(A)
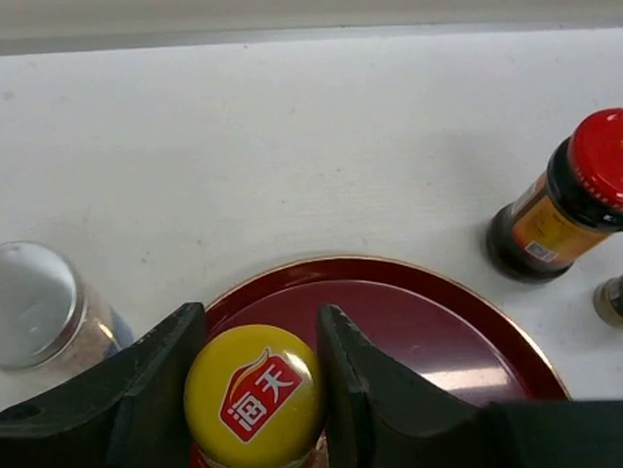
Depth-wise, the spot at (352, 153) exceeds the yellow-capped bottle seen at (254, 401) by 33.4 centimetres.
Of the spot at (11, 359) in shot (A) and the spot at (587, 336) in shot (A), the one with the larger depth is the spot at (587, 336) in shot (A).
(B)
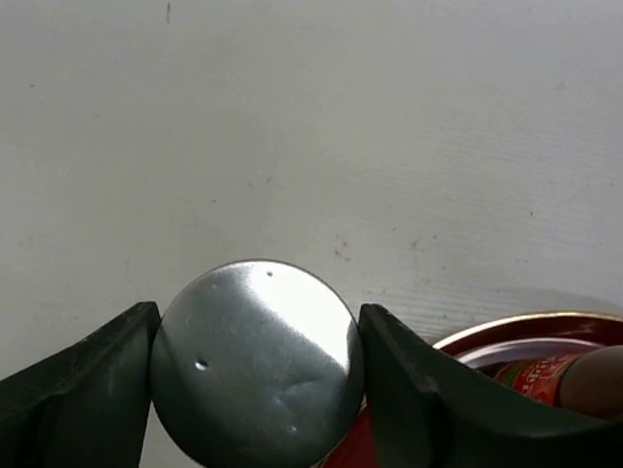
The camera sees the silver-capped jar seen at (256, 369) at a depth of 12.5 centimetres.
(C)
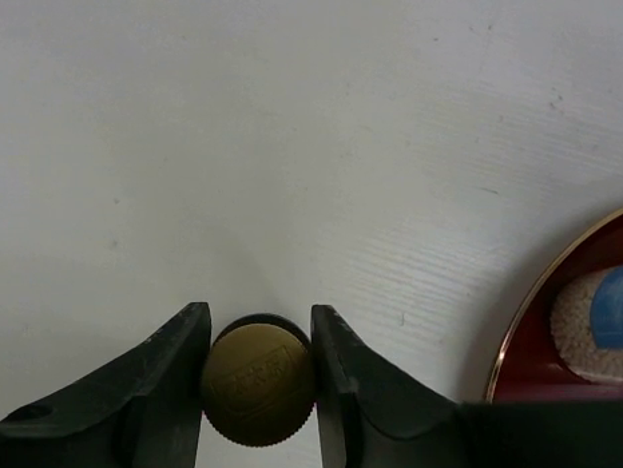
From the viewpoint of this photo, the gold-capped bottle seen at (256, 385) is 12.0 centimetres away.
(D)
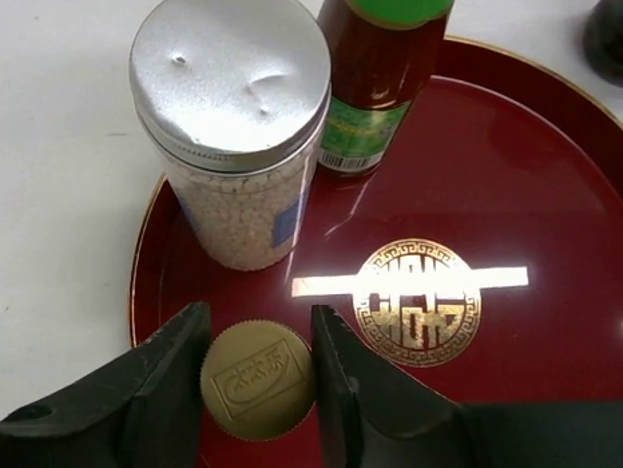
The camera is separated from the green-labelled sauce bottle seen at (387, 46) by 19.0 centimetres.
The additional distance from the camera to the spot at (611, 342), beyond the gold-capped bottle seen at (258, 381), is 17.5 centimetres.
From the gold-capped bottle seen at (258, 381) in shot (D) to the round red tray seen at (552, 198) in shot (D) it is 25.4 centimetres.
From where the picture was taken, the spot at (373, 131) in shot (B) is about 32.4 centimetres away.
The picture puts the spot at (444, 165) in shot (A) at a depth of 45.2 centimetres.
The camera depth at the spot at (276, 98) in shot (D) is 14.7 centimetres.
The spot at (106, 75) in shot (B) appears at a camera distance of 32.0 centimetres.
